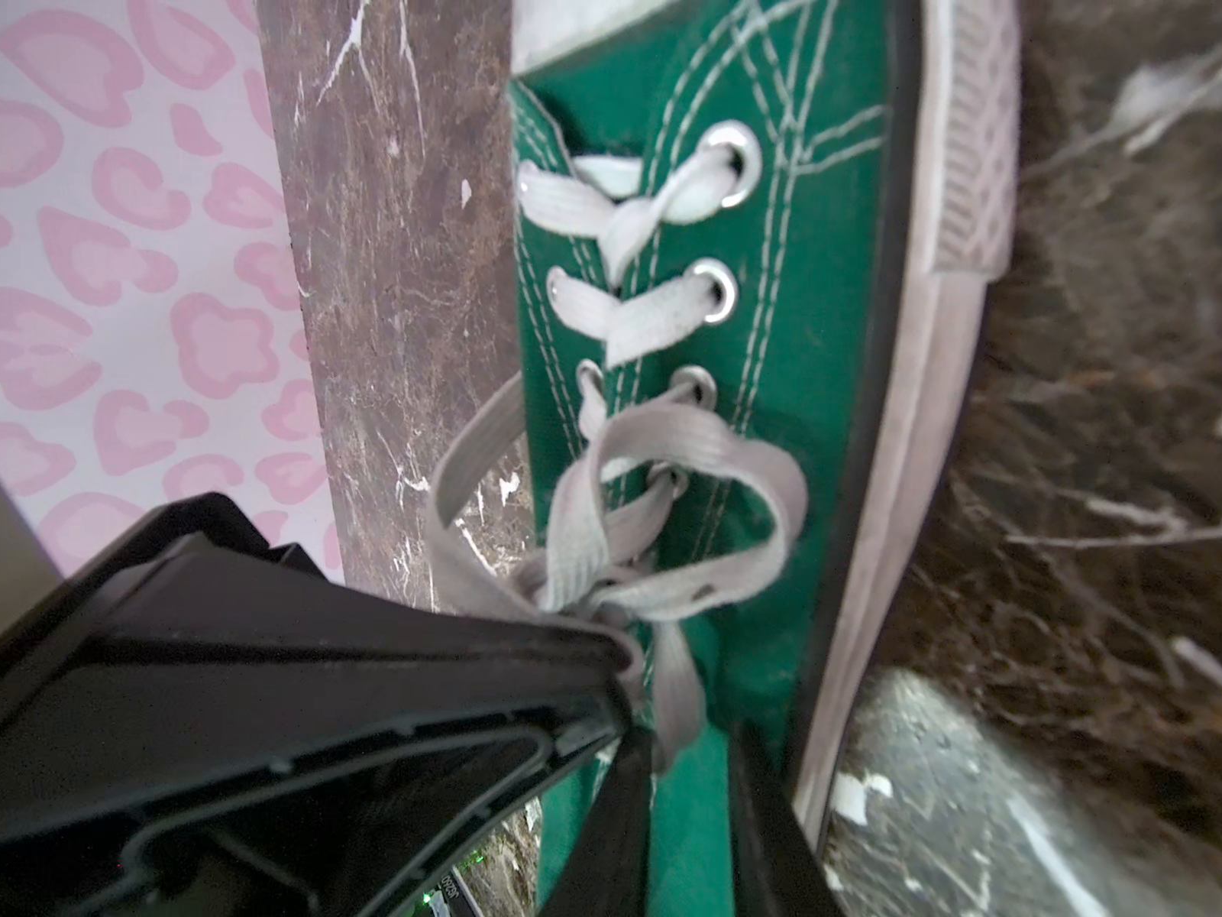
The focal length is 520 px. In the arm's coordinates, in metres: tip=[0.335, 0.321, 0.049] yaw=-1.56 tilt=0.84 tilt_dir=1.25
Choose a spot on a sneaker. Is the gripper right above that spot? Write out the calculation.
Sneaker: pixel (764, 160)
Going straight down, the gripper lands at: (690, 748)
Gap right in the picture: about 0.011 m
Gap up in the picture: about 0.092 m
Picture right, in the arm's axes = (cos(yaw), sin(yaw)) = (cos(-1.56), sin(-1.56)) = (0.011, -1.000)
Picture up, in the arm's axes = (-sin(yaw), cos(yaw)) = (1.000, 0.011)
Move = gap right * picture right + gap up * picture up = 0.011 * (0.011, -1.000) + 0.092 * (1.000, 0.011) = (0.092, -0.010) m
Target = tip + move = (0.335, 0.321) + (0.092, -0.010) = (0.427, 0.311) m
Length of the move = sqrt(0.092^2 + (-0.010)^2) = 0.093 m
Lined up (within 0.02 m)? 0.093 >= 0.02, so no
